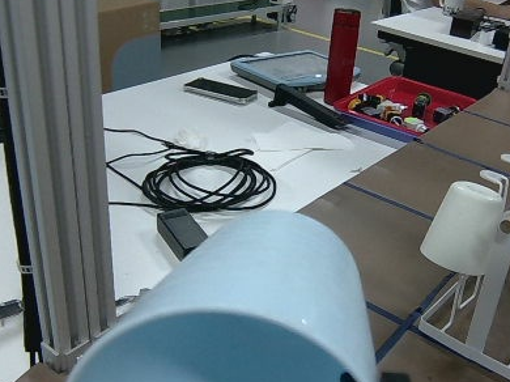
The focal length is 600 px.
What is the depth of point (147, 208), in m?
0.956
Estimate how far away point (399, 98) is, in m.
1.502
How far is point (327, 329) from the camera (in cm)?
14.1
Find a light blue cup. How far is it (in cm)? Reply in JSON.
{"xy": [221, 366], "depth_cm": 19.3}
